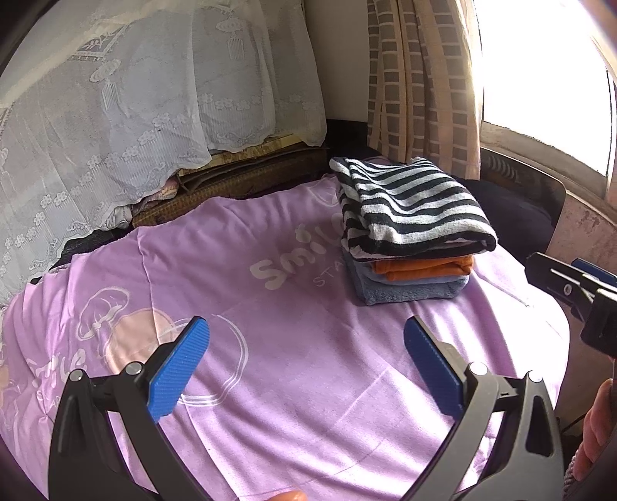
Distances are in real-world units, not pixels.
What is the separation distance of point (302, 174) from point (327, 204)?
0.387 m

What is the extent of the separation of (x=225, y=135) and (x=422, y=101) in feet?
1.804

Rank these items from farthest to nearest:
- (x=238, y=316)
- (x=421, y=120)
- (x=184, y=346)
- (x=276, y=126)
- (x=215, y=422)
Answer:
(x=276, y=126)
(x=421, y=120)
(x=238, y=316)
(x=215, y=422)
(x=184, y=346)

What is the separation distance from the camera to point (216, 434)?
186mm

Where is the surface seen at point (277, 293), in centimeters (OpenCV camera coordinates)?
(-4.3, 6.0, 35.2)

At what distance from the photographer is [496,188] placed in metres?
0.640

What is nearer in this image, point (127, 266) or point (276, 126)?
point (127, 266)

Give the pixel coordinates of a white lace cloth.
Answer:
(116, 116)

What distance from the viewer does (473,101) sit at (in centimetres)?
35.2

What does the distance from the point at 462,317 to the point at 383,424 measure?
19.4 centimetres

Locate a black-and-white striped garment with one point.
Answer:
(409, 204)

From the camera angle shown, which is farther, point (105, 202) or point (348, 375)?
point (105, 202)

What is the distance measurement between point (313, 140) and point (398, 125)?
14.14 inches

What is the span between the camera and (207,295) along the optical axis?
357 mm

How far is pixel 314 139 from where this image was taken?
791 mm

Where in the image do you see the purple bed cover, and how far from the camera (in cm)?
[293,347], 27.8 cm

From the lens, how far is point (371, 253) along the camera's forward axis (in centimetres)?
23.4

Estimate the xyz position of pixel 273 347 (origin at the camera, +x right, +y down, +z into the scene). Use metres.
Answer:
(-0.041, 0.118, 0.281)

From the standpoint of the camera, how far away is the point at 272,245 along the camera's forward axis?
0.430 m

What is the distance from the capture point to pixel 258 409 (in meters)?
0.214
